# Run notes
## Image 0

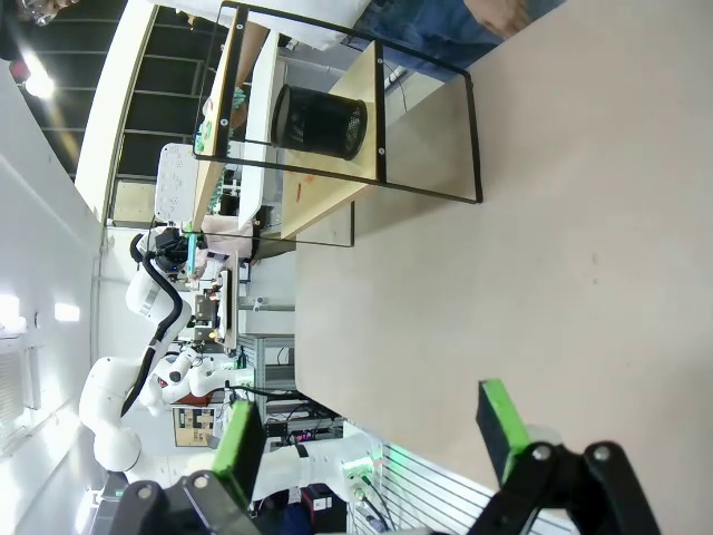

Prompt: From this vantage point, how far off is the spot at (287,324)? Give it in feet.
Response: 11.9

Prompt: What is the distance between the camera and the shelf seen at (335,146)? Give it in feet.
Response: 1.6

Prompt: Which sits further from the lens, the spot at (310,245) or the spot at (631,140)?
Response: spot at (310,245)

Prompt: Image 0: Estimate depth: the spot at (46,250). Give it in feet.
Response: 9.6

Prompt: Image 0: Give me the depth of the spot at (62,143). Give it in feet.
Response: 13.6

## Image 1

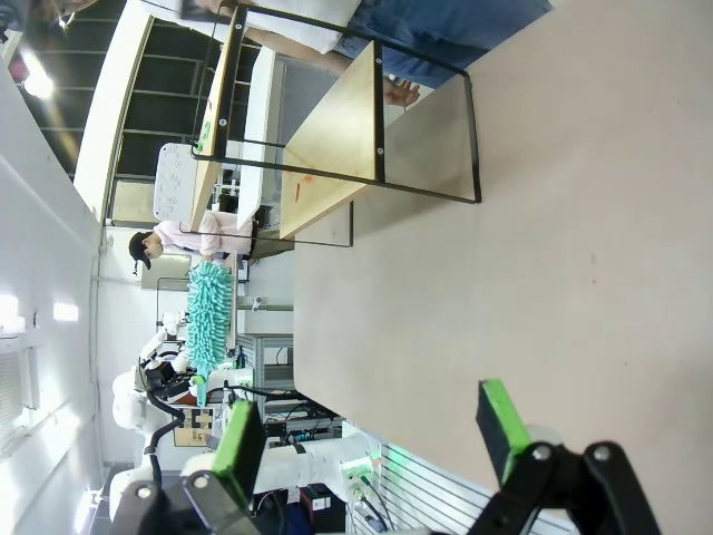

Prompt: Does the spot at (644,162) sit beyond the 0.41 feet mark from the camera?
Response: Yes

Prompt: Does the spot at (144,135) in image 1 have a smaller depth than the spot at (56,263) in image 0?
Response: No

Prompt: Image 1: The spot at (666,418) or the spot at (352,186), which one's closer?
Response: spot at (666,418)

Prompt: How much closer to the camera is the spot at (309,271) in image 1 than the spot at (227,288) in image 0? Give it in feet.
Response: 3.8

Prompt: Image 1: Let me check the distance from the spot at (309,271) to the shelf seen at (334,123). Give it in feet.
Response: 2.0

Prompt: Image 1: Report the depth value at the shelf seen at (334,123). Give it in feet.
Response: 1.8

